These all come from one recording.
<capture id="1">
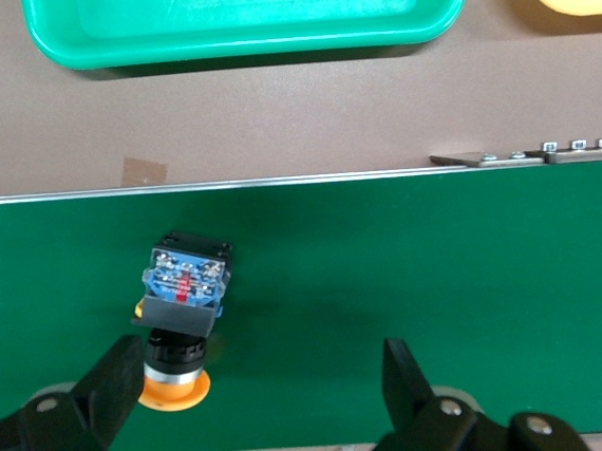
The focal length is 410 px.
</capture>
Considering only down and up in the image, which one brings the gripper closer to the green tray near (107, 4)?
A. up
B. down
A
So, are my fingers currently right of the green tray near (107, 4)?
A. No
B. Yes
B
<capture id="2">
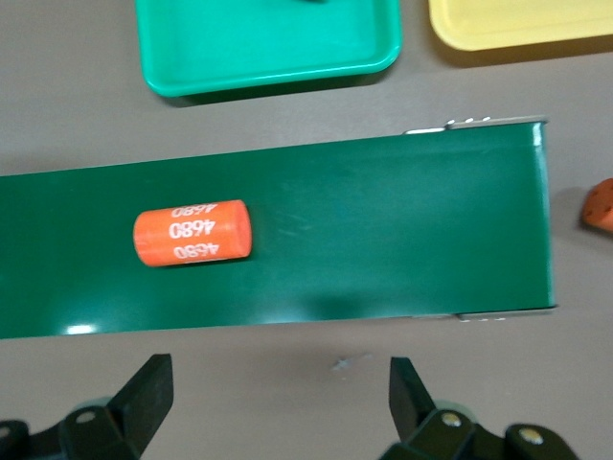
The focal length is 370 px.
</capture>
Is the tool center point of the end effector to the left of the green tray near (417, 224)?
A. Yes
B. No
A
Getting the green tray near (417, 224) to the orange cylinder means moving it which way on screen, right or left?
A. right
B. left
B
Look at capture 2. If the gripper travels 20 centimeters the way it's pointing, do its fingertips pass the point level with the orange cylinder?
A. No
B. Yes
B
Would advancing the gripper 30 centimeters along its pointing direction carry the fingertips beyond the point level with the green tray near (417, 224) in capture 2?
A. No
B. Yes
B
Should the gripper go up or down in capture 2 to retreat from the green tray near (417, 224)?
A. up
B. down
B
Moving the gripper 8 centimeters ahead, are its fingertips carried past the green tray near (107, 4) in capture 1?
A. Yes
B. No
B
